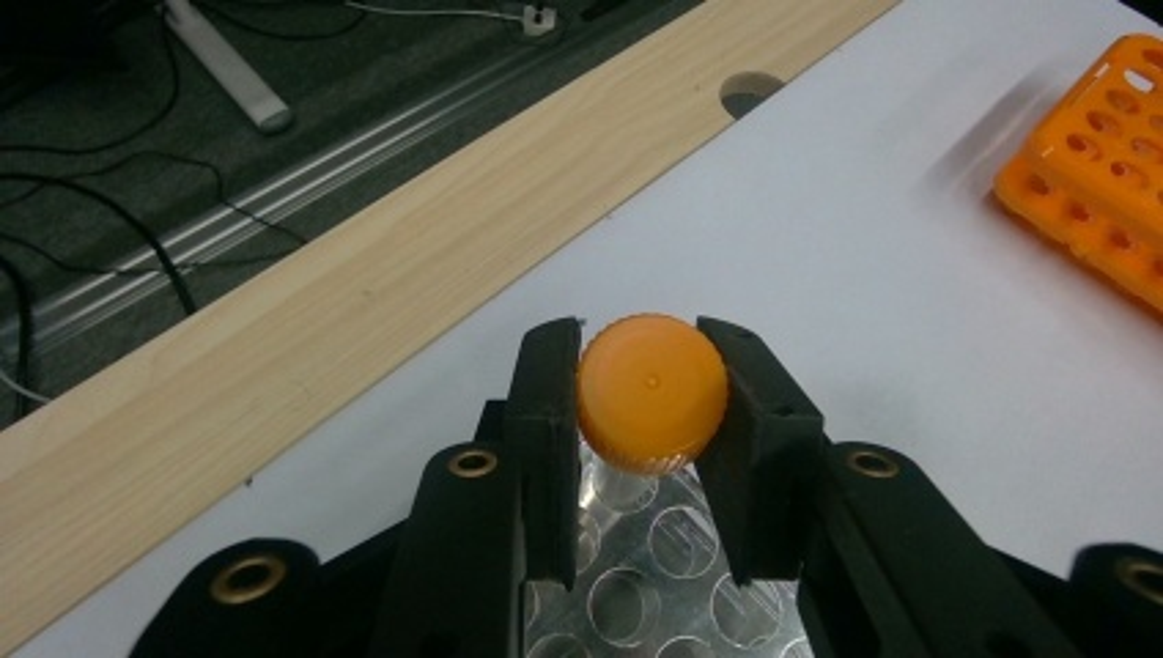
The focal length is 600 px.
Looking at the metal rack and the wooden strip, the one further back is the wooden strip.
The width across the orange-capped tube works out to 21 millimetres.
